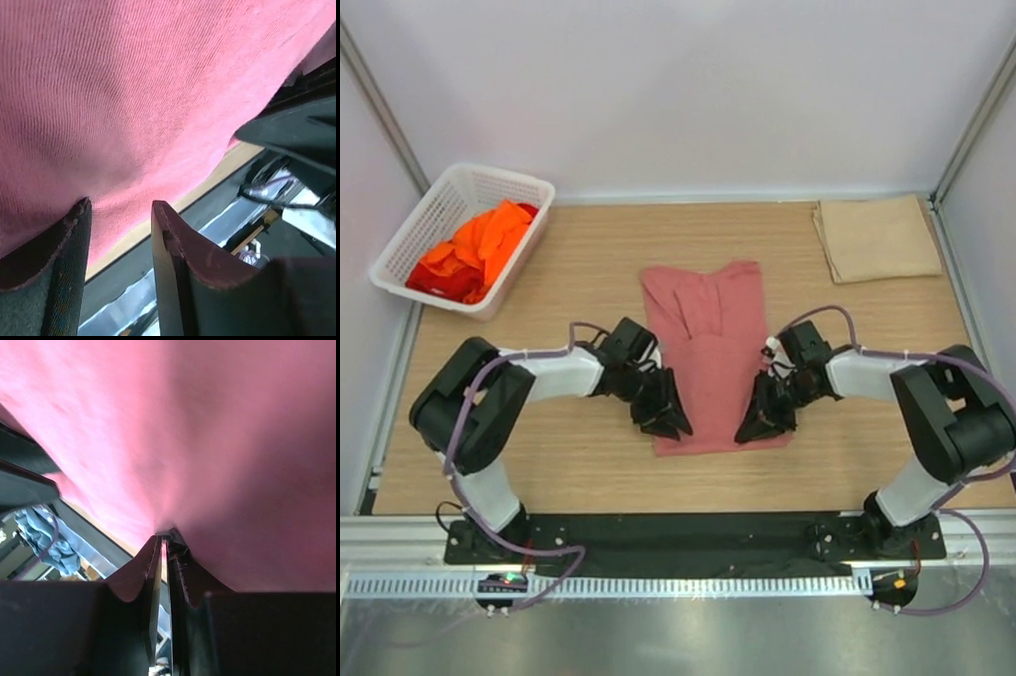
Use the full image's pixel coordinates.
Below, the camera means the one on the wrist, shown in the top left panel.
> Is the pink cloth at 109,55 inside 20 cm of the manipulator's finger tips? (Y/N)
Y.
